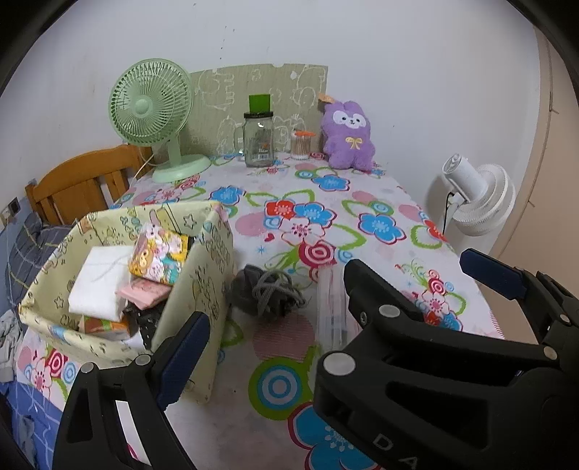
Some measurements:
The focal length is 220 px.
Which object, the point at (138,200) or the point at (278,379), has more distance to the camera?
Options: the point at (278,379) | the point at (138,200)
the point at (138,200)
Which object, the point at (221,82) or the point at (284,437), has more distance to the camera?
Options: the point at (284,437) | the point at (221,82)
the point at (221,82)
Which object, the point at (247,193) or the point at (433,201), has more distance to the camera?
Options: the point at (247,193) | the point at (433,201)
the point at (433,201)
